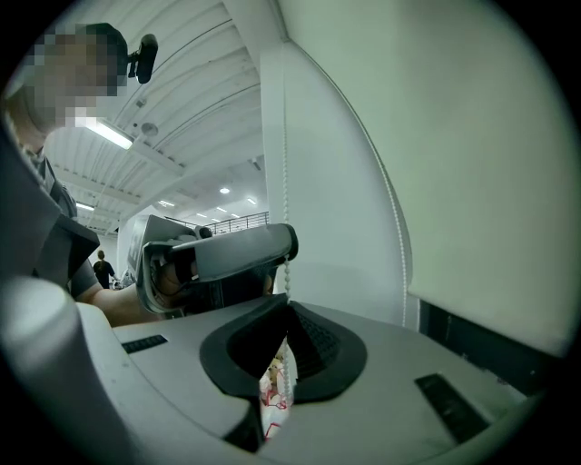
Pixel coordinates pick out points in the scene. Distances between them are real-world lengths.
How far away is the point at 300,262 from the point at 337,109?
0.36 meters

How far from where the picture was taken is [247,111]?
4.013ft

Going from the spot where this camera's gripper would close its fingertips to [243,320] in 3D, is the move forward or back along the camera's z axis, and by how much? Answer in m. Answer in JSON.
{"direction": "back", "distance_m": 0.036}

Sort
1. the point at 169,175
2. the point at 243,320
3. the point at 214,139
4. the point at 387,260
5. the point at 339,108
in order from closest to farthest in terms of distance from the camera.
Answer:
1. the point at 243,320
2. the point at 387,260
3. the point at 339,108
4. the point at 214,139
5. the point at 169,175

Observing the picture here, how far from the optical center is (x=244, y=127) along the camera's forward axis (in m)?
1.44

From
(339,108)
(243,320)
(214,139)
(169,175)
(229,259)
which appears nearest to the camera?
(243,320)

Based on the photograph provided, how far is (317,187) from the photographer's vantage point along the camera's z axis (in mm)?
240

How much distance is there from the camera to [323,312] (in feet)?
0.28

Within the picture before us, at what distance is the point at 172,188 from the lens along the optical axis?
1998mm

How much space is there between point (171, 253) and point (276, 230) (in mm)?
103

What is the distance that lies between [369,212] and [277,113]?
13.08 inches

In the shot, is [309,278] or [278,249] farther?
[309,278]

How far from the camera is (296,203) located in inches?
9.65

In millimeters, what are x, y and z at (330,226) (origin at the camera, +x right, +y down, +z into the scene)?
(72, -8, 224)

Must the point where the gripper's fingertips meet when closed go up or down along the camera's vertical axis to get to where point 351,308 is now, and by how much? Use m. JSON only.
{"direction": "down", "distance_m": 0.073}

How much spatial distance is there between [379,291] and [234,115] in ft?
6.38

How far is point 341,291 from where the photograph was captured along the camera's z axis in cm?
20.5

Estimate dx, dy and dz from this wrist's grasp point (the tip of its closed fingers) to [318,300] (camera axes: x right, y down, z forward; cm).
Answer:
(5.7, 6.2, 10.5)

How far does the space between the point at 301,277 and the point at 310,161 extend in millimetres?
220

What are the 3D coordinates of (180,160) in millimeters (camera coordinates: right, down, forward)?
(-1711, -1126, 1683)

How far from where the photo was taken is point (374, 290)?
19.2cm

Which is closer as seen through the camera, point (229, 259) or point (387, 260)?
point (229, 259)

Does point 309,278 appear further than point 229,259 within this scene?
Yes

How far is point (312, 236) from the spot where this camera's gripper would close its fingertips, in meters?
0.14

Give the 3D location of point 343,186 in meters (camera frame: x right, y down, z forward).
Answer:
(0.099, -0.080, 0.228)

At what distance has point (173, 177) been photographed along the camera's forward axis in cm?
186.0

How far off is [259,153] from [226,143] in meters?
0.51
